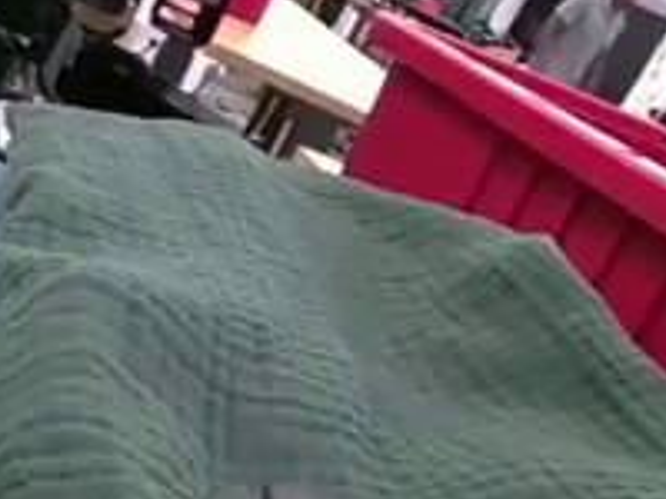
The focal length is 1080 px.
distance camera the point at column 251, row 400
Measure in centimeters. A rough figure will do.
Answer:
22 cm
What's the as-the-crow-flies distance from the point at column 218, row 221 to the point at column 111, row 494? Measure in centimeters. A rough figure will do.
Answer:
16 cm
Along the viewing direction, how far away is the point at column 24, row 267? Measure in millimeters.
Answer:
223 mm
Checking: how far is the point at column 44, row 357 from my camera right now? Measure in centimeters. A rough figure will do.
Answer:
18 cm
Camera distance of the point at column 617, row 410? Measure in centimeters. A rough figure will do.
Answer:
28 cm
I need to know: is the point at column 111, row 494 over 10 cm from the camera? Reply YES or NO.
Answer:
YES
